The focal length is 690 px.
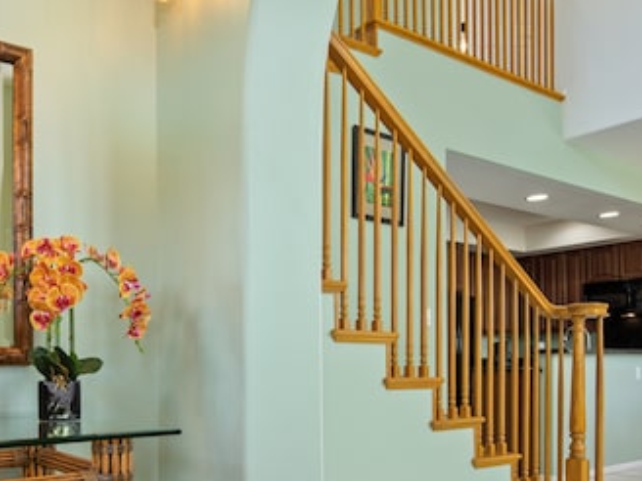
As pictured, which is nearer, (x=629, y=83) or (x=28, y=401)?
(x=28, y=401)

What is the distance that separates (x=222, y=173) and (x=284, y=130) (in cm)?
21

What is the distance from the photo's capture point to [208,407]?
74.1 inches

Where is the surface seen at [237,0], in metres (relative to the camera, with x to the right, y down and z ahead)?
(-0.23, -0.64, 1.88)

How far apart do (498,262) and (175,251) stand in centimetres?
183

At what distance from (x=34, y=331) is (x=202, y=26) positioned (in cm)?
103

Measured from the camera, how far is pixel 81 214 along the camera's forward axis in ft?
6.79

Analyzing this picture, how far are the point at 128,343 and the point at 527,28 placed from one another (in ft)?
14.7

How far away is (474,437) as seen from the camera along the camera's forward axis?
10.2 ft

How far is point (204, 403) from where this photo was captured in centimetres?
190

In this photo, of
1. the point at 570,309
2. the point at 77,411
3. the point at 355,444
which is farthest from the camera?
the point at 570,309

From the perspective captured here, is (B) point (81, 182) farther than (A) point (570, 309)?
No

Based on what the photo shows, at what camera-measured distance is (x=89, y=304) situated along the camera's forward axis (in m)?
2.04

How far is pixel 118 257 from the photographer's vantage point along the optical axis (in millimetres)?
1944

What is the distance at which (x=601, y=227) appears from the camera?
25.5ft

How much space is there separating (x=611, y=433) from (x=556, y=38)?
3.25m

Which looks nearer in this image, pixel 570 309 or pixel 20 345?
pixel 20 345

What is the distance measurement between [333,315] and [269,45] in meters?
1.19

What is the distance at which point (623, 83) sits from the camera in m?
5.30

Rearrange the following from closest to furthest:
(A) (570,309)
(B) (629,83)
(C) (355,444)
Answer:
(C) (355,444)
(A) (570,309)
(B) (629,83)

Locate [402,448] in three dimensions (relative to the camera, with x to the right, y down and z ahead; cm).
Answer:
(33, 86, 284)

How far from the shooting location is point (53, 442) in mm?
1319

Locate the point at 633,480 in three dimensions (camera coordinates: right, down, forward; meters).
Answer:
(2.44, 1.90, 5.61)
